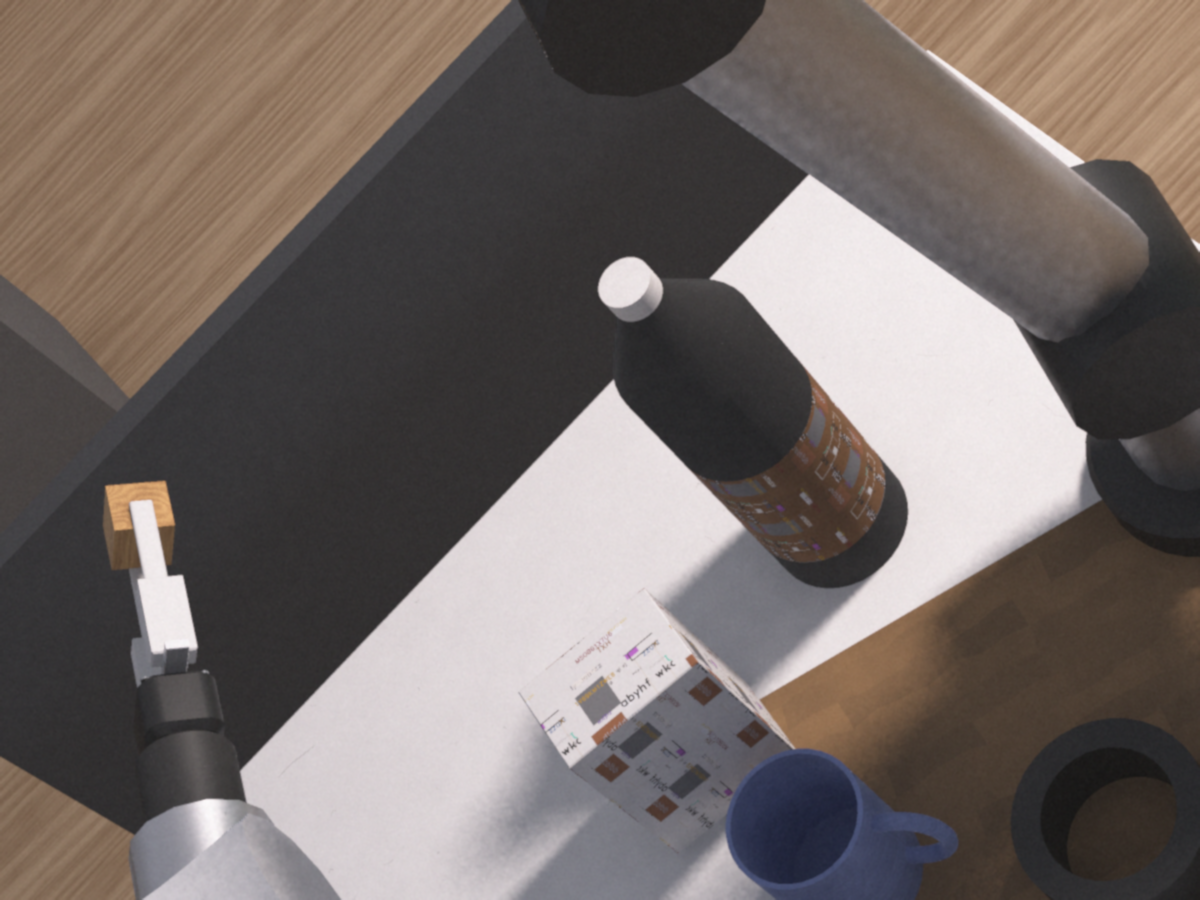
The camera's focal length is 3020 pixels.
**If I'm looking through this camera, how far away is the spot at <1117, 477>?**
5.7 ft.

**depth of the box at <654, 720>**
5.5 ft.

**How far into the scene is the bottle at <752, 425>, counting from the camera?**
5.4 ft.

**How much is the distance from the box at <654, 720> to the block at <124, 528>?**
1.0 ft.

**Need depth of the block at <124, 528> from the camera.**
5.4 ft.

